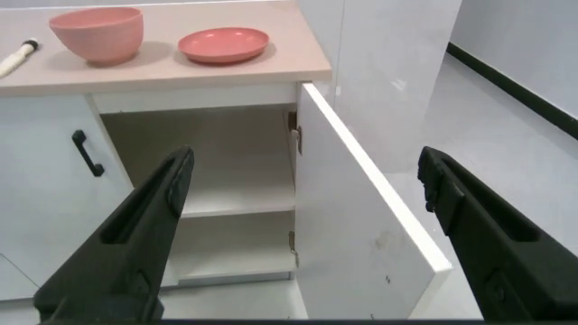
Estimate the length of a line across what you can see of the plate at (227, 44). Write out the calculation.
Actual size ≈ 16.2 cm
Edge pixels: (180, 50), (268, 40)
Apparent size = √((268 - 180)² + (50 - 40)²) = 89 px
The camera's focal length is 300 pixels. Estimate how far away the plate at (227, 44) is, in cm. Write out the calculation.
Distance from the camera = focal length · actual size / apparent size = 300 · 16.2 / 89 = 54.6 cm
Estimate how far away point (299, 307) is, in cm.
93.5
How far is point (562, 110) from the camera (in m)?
1.627
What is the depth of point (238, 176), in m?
0.810
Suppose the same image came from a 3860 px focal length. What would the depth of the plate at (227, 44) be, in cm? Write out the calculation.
Distance from the camera = focal length · actual size / apparent size = 3860 · 16.2 / 89 = 702.6 cm
